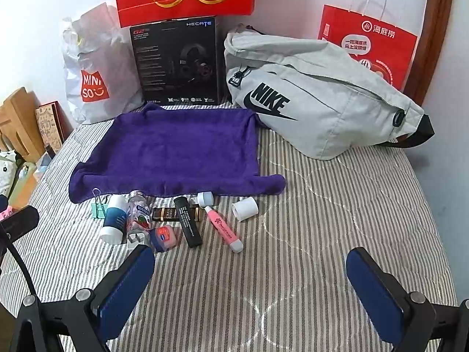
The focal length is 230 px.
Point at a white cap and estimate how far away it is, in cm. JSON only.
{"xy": [245, 209], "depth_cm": 32.5}
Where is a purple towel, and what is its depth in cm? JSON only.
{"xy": [157, 151], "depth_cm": 42.9}
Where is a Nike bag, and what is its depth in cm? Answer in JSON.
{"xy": [314, 95], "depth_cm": 35.6}
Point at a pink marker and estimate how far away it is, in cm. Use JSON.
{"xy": [224, 230], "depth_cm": 31.5}
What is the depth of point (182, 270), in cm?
28.0
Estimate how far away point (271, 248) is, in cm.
31.0
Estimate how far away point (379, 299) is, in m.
0.071
